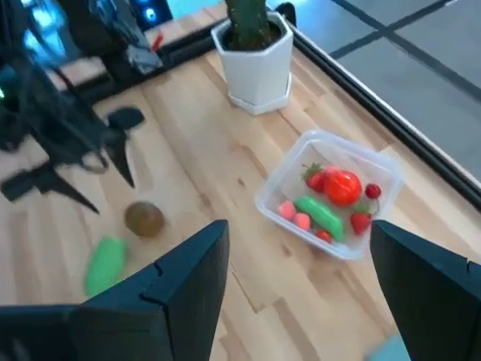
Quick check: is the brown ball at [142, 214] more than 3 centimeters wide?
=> yes
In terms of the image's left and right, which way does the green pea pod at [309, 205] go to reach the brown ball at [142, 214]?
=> left
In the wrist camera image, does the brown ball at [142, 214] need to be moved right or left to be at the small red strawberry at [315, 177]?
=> right
